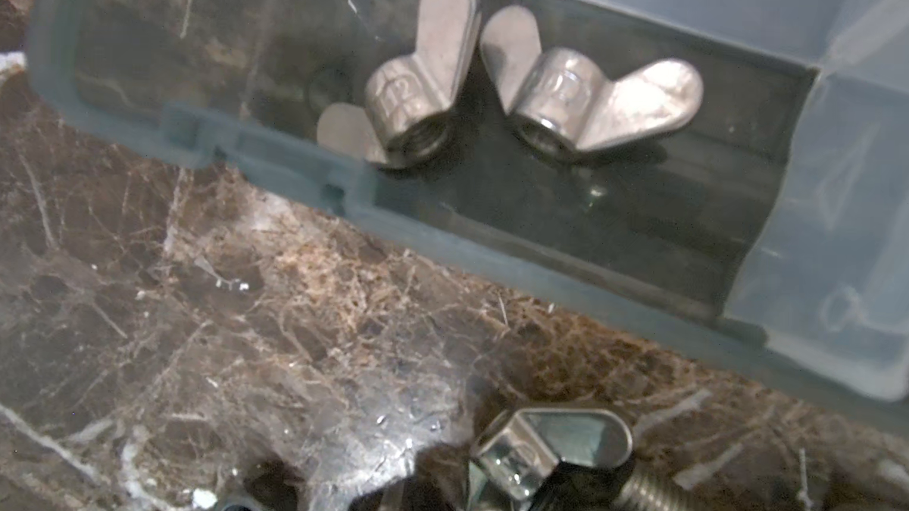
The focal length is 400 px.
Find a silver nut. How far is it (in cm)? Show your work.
Position in the image: (575, 115)
Opposite edges: (484, 64), (677, 128)
Apparent span = sqrt((677 - 484)^2 + (128 - 64)^2) = 203 px
Physical span ≈ 4.8 cm
Depth = focal length * physical span / apparent span = 400 * 4.8 / 203 = 9.5 cm
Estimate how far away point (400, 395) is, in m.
0.12
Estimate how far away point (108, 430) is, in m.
0.14
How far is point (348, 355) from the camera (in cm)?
12.3
